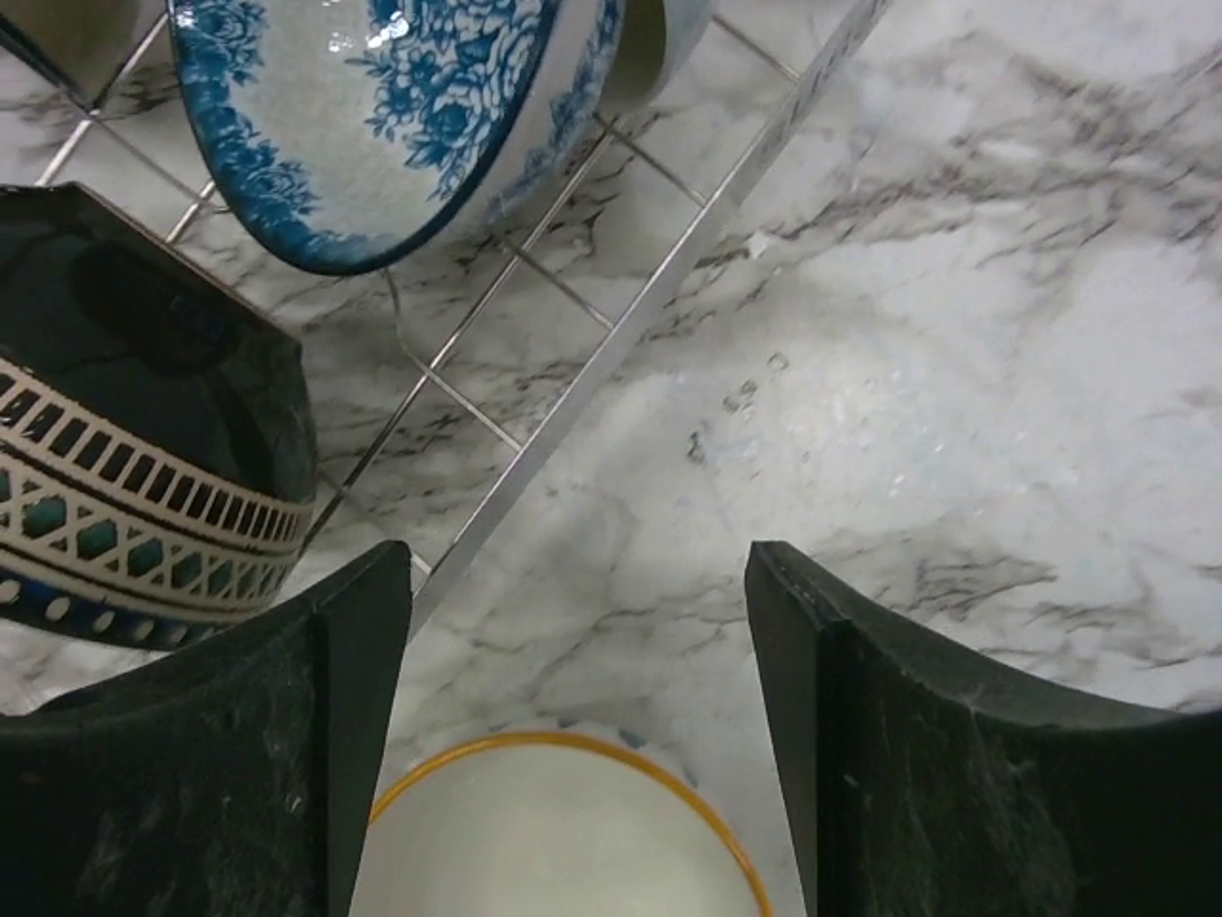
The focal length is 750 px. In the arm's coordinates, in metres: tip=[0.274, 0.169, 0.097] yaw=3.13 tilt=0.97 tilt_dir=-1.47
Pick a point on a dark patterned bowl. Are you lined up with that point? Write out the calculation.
Dark patterned bowl: at (159, 459)
Spot straight below the gripper: (632, 542)
Error right in the picture ≈ -0.066 m
Error up in the picture ≈ 0.017 m
Picture right, in the arm's axes = (cos(yaw), sin(yaw)) = (cos(3.13), sin(3.13)) = (-1.000, 0.012)
Picture up, in the arm's axes = (-sin(yaw), cos(yaw)) = (-0.012, -1.000)
Move = error right × picture right + error up × picture up = -0.066 × (-1.000, 0.012) + 0.017 × (-0.012, -1.000) = (0.066, -0.018) m
New position = tip + move = (0.274, 0.169) + (0.066, -0.018) = (0.340, 0.151) m
Distance to move = √(0.066² + (-0.018)²) = 0.068 m
Lined up (within 0.02 m)? 0.068 ≥ 0.02, so no
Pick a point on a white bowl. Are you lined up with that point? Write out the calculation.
White bowl: at (545, 822)
Spot straight below the gripper: (632, 542)
Error right in the picture ≈ -0.023 m
Error up in the picture ≈ -0.077 m
Picture right, in the arm's axes = (cos(yaw), sin(yaw)) = (cos(3.13), sin(3.13)) = (-1.000, 0.012)
Picture up, in the arm's axes = (-sin(yaw), cos(yaw)) = (-0.012, -1.000)
Move = error right × picture right + error up × picture up = -0.023 × (-1.000, 0.012) + (-0.077) × (-0.012, -1.000) = (0.024, 0.077) m
New position = tip + move = (0.274, 0.169) + (0.024, 0.077) = (0.298, 0.246) m
Distance to move = √(0.024² + 0.077²) = 0.081 m
Lined up (within 0.02 m)? 0.081 ≥ 0.02, so no
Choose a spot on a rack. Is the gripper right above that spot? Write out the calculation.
Rack: at (621, 325)
Spot straight below the gripper: (632, 542)
Error right in the picture ≈ -0.003 m
Error up in the picture ≈ 0.066 m
Picture right, in the arm's axes = (cos(yaw), sin(yaw)) = (cos(3.13), sin(3.13)) = (-1.000, 0.012)
Picture up, in the arm's axes = (-sin(yaw), cos(yaw)) = (-0.012, -1.000)
Move = error right × picture right + error up × picture up = -0.003 × (-1.000, 0.012) + 0.066 × (-0.012, -1.000) = (0.002, -0.066) m
New position = tip + move = (0.274, 0.169) + (0.002, -0.066) = (0.276, 0.103) m
Distance to move = √(0.002² + (-0.066)²) = 0.066 m
Lined up (within 0.02 m)? 0.066 ≥ 0.02, so no
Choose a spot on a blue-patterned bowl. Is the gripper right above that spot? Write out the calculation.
Blue-patterned bowl: at (367, 128)
Spot straight below the gripper: (632, 542)
Error right in the picture ≈ -0.059 m
Error up in the picture ≈ 0.105 m
Picture right, in the arm's axes = (cos(yaw), sin(yaw)) = (cos(3.13), sin(3.13)) = (-1.000, 0.012)
Picture up, in the arm's axes = (-sin(yaw), cos(yaw)) = (-0.012, -1.000)
Move = error right × picture right + error up × picture up = -0.059 × (-1.000, 0.012) + 0.105 × (-0.012, -1.000) = (0.058, -0.106) m
New position = tip + move = (0.274, 0.169) + (0.058, -0.106) = (0.332, 0.063) m
Distance to move = √(0.058² + (-0.106)²) = 0.121 m
Lined up (within 0.02 m)? 0.121 ≥ 0.02, so no
